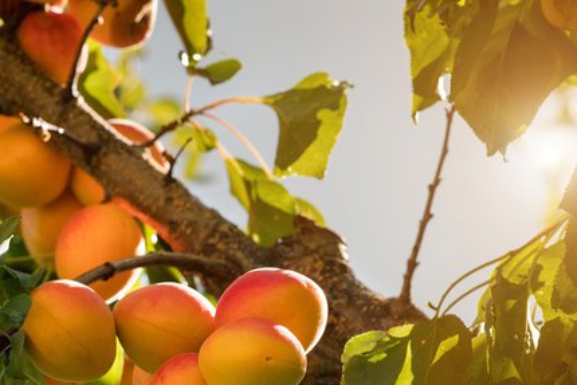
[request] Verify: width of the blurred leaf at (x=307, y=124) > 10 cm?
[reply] no
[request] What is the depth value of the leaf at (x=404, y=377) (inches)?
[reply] 26.9
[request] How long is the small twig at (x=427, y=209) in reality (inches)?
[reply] 3.8
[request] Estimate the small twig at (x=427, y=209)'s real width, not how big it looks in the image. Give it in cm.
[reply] 0.3
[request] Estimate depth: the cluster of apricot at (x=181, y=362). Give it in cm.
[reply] 67.9
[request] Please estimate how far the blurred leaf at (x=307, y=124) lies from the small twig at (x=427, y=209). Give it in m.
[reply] 0.107
